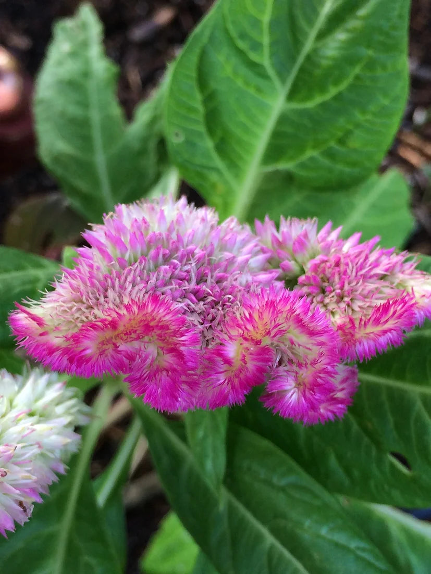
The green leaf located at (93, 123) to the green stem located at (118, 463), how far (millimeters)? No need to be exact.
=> 100 millimeters.
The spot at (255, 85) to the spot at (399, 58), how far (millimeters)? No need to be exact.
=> 33 millimeters.
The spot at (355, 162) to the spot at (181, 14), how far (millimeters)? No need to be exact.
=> 151 millimeters.
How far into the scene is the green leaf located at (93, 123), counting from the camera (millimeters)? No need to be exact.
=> 232 millimeters.
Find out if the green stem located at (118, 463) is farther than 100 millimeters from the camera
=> Yep.
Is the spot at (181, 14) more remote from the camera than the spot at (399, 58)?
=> Yep.
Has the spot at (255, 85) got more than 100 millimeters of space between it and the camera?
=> Yep.
